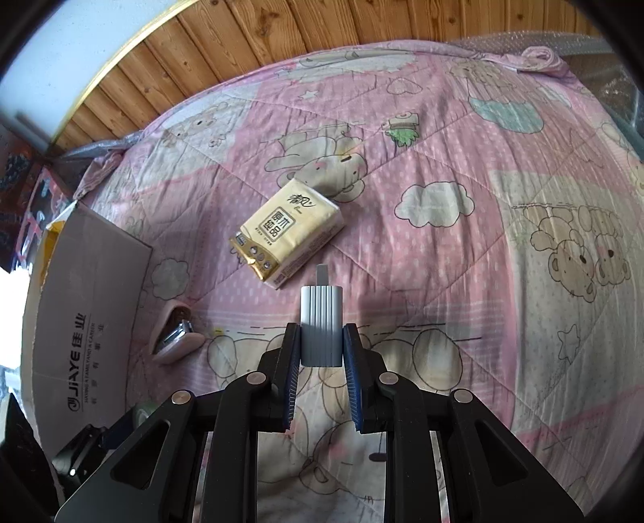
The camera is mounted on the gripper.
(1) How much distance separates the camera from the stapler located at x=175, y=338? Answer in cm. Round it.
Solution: 17 centimeters
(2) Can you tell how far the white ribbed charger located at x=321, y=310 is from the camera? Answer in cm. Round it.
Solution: 12 centimeters
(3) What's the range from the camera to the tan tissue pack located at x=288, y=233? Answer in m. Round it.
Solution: 0.17 meters
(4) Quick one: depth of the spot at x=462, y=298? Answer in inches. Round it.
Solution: 6 inches
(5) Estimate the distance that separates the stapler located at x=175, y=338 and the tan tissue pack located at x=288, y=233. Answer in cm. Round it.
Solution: 13 centimeters
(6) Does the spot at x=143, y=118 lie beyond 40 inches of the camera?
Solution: no
